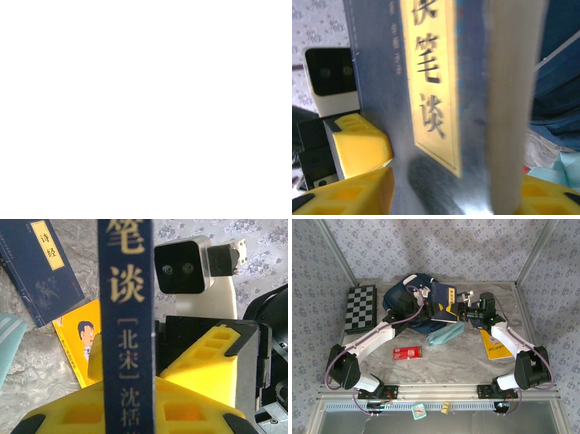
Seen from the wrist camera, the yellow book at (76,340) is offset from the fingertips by 10 cm to the left.
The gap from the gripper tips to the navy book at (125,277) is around 6 cm.
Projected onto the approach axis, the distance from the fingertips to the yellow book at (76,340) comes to 30 cm.
